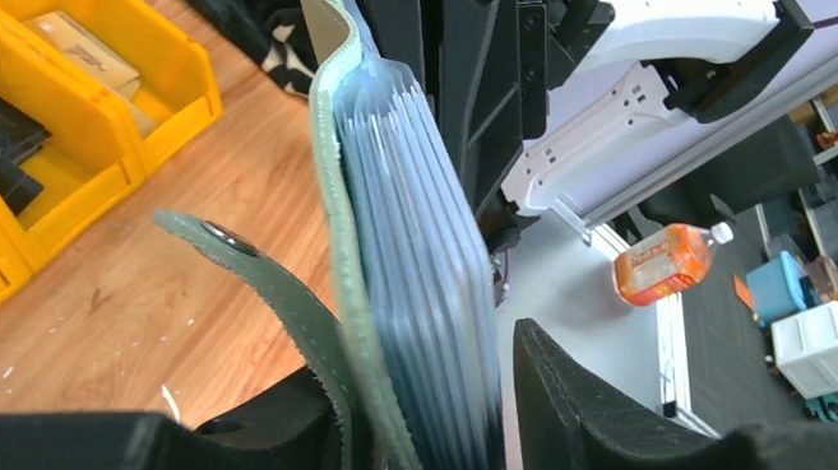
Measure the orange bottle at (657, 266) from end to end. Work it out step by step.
Actual size: about 20.5 cm
Endpoints: (616, 287), (731, 230)
Apparent size = sqrt((731 - 616)^2 + (287 - 230)^2) = 128 px
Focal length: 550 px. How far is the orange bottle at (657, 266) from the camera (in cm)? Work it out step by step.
Distance from the camera = focal length * actual size / apparent size = 550 * 20.5 / 128 = 88.1 cm
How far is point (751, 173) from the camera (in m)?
2.372
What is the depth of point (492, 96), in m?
0.179
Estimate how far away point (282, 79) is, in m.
0.658
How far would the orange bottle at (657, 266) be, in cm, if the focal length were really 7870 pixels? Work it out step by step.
Distance from the camera = focal length * actual size / apparent size = 7870 * 20.5 / 128 = 1260.4 cm
